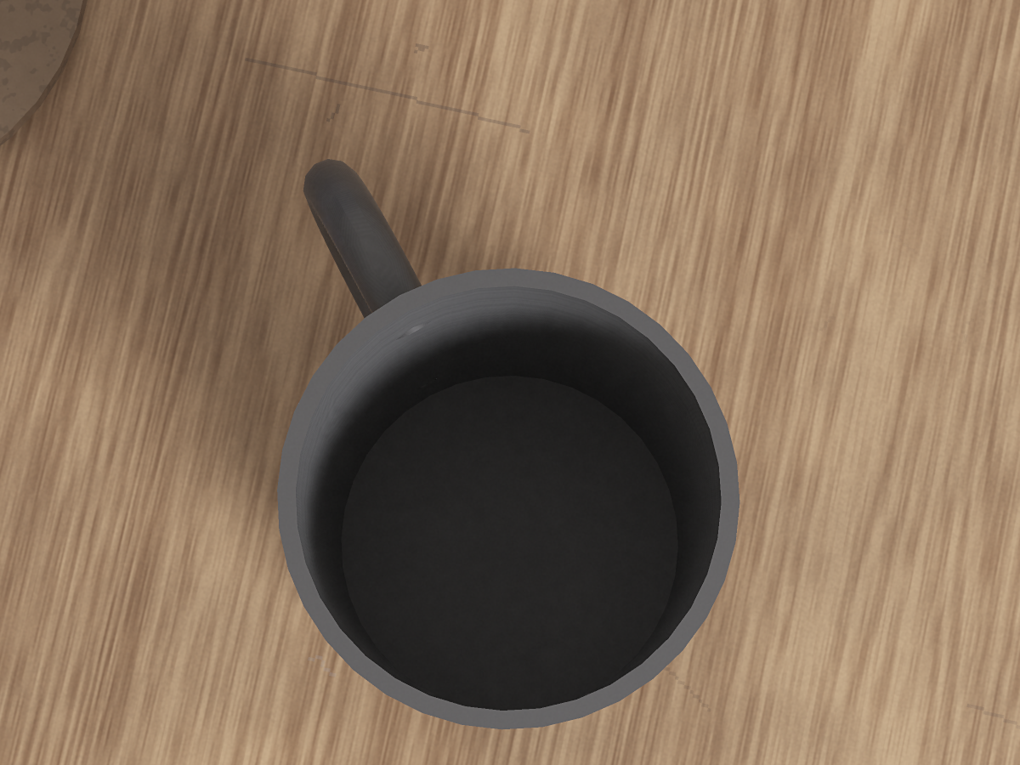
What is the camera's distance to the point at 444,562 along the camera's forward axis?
0.507m

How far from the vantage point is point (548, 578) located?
50.7 centimetres

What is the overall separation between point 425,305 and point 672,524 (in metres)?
0.119

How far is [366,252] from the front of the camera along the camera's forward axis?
1.384ft

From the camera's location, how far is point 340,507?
497 millimetres

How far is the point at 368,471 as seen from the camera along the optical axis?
0.510m

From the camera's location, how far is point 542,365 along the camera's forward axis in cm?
49.4

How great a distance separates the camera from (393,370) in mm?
453

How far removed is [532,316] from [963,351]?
0.402ft

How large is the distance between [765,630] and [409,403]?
8.7cm

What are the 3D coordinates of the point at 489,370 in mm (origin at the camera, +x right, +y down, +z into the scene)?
(-4, -2, 502)

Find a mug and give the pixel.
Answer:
(500, 484)

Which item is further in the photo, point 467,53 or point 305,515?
point 467,53

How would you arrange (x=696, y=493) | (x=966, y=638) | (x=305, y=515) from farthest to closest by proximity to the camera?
(x=966, y=638) > (x=696, y=493) > (x=305, y=515)

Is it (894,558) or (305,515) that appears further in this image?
(894,558)

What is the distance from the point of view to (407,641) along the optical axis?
505mm

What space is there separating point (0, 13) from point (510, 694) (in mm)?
179

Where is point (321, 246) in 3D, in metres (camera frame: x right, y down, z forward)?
(-0.040, -0.029, 0.520)
